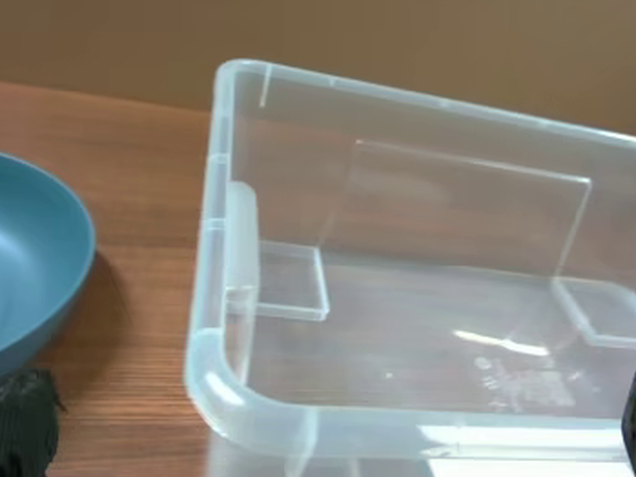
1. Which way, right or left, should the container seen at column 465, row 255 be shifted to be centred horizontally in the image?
left
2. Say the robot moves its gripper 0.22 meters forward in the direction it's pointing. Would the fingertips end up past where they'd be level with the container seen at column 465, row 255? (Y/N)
N
